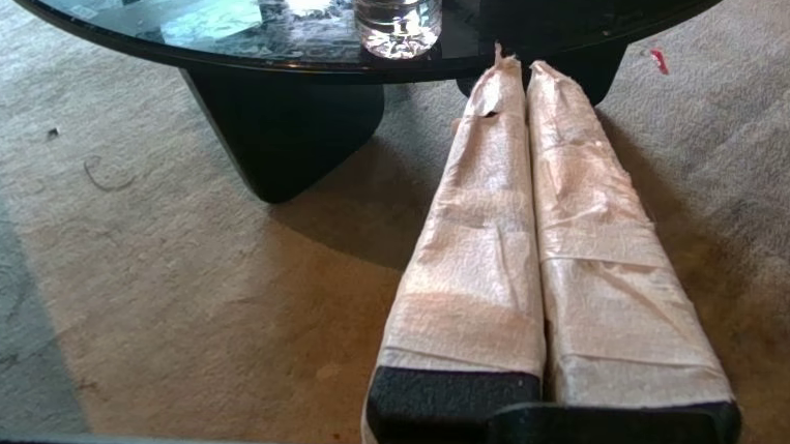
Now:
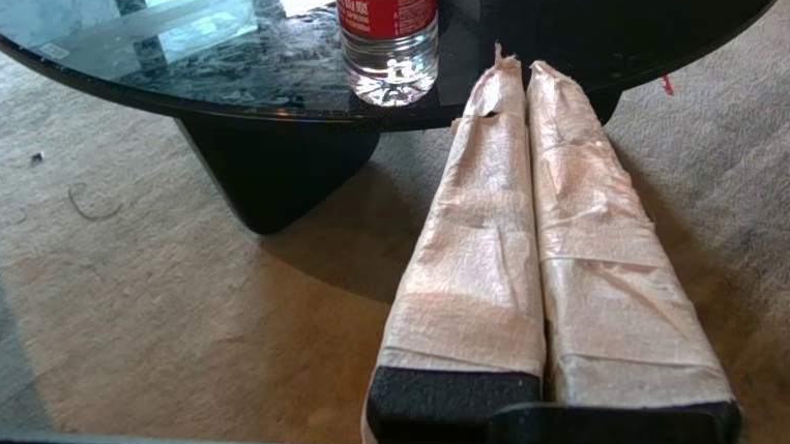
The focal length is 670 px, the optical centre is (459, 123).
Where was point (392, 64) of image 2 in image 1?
[399, 18]
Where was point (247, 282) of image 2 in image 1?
[257, 247]
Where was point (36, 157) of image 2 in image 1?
[52, 132]
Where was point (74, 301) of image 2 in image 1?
[91, 265]
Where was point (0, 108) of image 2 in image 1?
[16, 86]
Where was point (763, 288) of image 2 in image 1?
[752, 254]
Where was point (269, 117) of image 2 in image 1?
[285, 69]
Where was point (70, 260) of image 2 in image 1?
[87, 227]
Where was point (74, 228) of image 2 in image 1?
[90, 198]
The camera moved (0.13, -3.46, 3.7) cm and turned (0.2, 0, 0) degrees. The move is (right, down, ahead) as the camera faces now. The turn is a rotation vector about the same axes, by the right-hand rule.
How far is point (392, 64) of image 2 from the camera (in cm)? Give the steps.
In image 1: (399, 18)
Lens distortion: small
Corrected for the turn = (399, 18) rotated by (-0.2, 0, 0) degrees = (399, 20)
Disparity in y = 20 - 64 = -44 px
Pixels from centre = 20 - 123 = -103 px
Depth = (focal length · move down - pixels from centre · move ahead) / disparity = (670 · (-3.46) - (-103) · 3.7) / (-44) = (-2318.2 - (-381.1)) / (-44) = -1937.1 / (-44) = 44.0 cm
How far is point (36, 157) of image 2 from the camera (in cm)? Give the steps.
In image 1: (52, 132)
Lens distortion: small
Corrected for the turn = (52, 132) rotated by (-0.2, 0, 0) degrees = (52, 134)
Disparity in y = 134 - 157 = -23 px
Pixels from centre = 134 - 123 = 11 px
Depth = (focal length · move down - pixels from centre · move ahead) / disparity = (670 · (-3.46) - 11 · 3.7) / (-23) = (-2318.2 - 40.7) / (-23) = -2358.9 / (-23) = 102.6 cm
